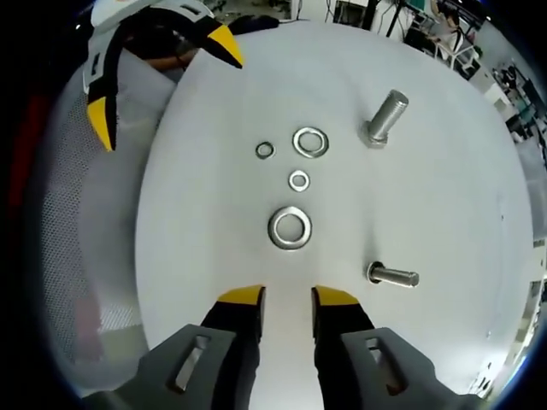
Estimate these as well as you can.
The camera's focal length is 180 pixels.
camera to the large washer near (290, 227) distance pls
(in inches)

5.8in

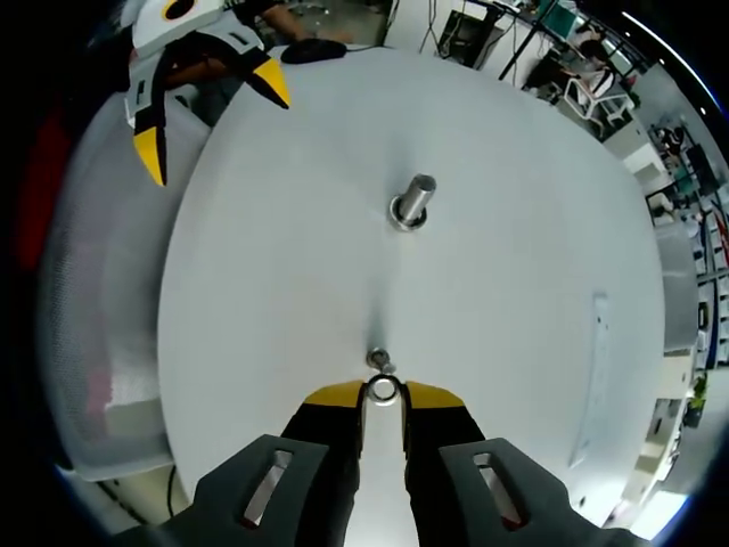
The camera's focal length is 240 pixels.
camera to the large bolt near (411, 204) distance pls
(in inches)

7.4in

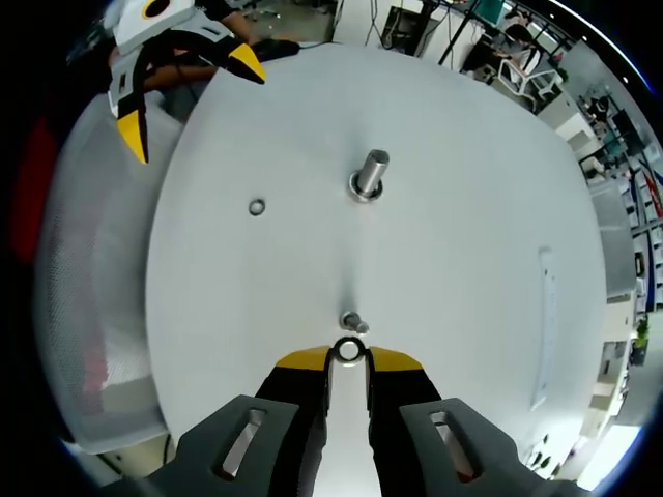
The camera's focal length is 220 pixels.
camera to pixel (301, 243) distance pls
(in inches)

8.4in

